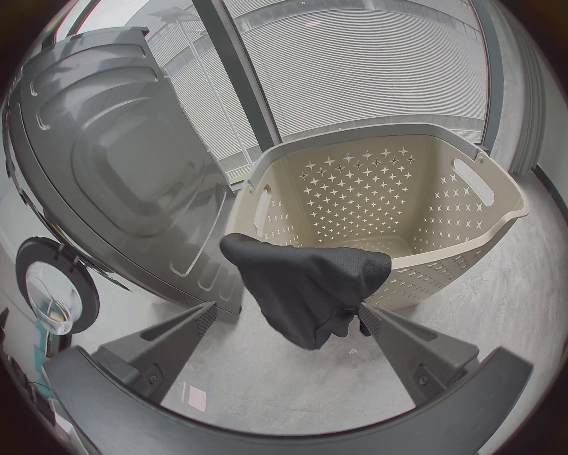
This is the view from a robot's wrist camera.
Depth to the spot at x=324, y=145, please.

about 277 millimeters

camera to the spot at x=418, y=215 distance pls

about 322 millimeters

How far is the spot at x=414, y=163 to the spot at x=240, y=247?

about 377 millimeters

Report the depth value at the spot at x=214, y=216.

about 398 millimeters

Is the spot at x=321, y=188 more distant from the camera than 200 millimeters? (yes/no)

yes

